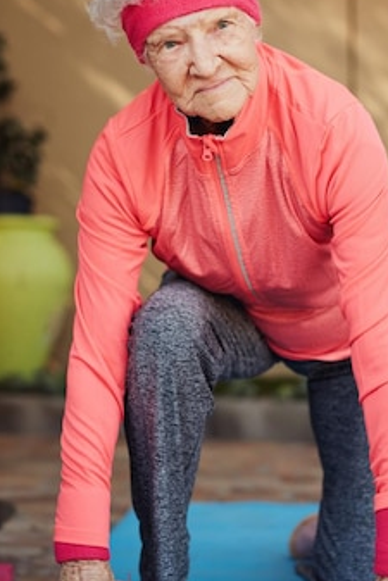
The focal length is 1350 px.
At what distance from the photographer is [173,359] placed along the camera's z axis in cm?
224

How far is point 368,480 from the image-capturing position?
257 cm

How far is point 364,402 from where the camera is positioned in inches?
80.8

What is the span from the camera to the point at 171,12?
2023mm

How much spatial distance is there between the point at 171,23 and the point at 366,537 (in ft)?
3.55

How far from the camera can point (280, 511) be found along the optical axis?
3648 mm

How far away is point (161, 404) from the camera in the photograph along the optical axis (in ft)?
7.32

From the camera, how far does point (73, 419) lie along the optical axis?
6.95 feet

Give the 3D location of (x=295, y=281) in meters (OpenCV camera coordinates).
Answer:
(0.18, -0.02, 2.36)

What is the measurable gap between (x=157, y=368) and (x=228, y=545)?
3.54 feet

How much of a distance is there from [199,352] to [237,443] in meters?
2.88

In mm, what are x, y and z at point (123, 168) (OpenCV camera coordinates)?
(-118, -204, 2248)

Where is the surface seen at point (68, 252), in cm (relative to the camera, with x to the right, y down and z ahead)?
(-60, -18, 650)

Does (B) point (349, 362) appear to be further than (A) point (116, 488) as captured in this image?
No

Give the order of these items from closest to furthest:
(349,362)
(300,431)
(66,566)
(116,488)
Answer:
(66,566), (349,362), (116,488), (300,431)

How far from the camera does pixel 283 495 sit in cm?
396

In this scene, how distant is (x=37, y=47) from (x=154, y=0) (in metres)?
4.56

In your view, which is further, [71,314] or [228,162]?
[71,314]

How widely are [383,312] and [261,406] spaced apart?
3.21 metres

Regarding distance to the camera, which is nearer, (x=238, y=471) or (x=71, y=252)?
(x=238, y=471)

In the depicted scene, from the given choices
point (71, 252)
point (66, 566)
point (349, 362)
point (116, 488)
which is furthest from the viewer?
point (71, 252)

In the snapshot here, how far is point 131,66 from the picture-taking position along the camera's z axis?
6472 mm

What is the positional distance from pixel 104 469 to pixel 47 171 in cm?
452
